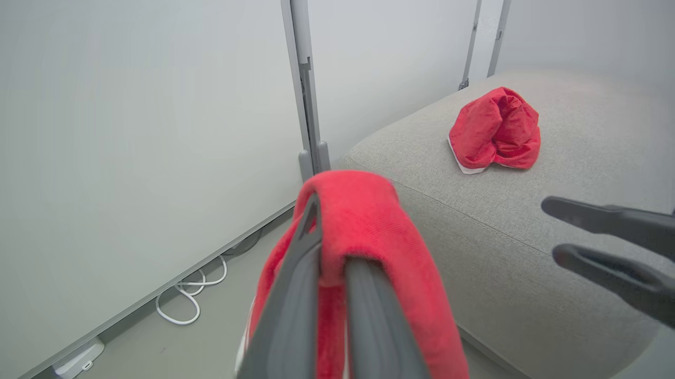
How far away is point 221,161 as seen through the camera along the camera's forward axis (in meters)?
0.627

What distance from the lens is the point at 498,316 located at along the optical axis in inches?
14.80

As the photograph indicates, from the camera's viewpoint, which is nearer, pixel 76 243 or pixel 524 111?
pixel 524 111

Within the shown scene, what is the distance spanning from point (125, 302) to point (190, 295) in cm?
14.7

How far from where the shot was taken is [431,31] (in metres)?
1.027

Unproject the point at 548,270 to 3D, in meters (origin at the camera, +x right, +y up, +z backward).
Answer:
(0.266, -0.111, -0.315)

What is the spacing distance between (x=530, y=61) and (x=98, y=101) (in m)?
1.556

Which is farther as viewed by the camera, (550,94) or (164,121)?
(550,94)

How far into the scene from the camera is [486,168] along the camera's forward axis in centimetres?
43.1

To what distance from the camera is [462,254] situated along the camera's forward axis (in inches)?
15.32

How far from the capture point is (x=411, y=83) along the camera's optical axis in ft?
3.544

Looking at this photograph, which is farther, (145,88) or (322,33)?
(322,33)

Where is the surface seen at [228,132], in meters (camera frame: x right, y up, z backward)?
(-0.259, 0.118, -0.612)

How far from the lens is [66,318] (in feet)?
1.633

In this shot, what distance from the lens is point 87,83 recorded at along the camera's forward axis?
40.6cm

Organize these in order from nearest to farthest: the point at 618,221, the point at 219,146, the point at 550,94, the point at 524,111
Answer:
the point at 618,221, the point at 524,111, the point at 219,146, the point at 550,94

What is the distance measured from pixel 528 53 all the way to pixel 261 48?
1.230 meters

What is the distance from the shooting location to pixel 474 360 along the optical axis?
502mm

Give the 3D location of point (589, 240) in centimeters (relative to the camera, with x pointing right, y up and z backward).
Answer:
(31.7, -7.3, -31.0)

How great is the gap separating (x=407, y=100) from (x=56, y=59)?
1.057m

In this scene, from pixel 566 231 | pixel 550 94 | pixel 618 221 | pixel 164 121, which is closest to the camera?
pixel 618 221

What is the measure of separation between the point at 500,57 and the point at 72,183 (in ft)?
5.437

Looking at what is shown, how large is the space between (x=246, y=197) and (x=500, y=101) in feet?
2.039
